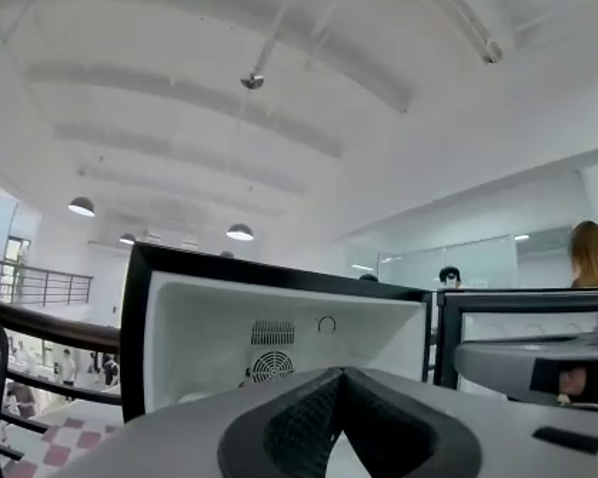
How far off is the point at (261, 106) from whoever took this picture?
Answer:
9.7 ft.
Quick one: depth of the point at (306, 166)?
Answer:
13.1 ft.
distance from camera to the point at (203, 154)?
Answer:
12.2 ft.
which is nearer, the point at (338, 104) or the point at (213, 169)
Answer:
The point at (338, 104).
The point at (347, 96) from the point at (203, 154), distance?
Answer:
8.4 ft.
Report the depth value at the point at (347, 96).
Answer:
8.6 ft.
how far away is the point at (338, 104) from the point at (306, 166)
Answer:
4.5 ft.
Please compute the straight-line distance between the point at (213, 169) and the point at (261, 106).
Answer:
5.2 ft.
